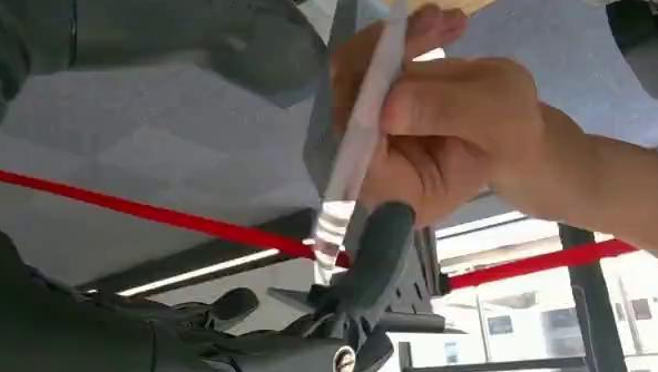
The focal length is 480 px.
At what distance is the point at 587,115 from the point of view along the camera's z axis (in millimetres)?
2394

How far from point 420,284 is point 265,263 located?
7.760 feet

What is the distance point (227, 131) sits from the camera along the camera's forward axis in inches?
90.75

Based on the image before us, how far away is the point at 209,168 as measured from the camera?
2670 millimetres

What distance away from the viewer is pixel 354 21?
1.40 meters

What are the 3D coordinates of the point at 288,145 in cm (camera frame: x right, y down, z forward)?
(-20.8, -20.5, 248.0)

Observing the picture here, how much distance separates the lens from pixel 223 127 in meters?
2.27

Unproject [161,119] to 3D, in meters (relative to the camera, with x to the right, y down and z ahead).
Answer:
(-0.753, -0.296, 2.158)

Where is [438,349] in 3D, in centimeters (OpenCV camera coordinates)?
(81.1, 122.0, 355.2)

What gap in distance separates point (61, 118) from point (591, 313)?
3.02 m

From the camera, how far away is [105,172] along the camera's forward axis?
101.32 inches

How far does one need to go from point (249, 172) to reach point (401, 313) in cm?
181.0

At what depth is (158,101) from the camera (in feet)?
6.64

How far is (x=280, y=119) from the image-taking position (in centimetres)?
223.8

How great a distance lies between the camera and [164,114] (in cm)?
212.3
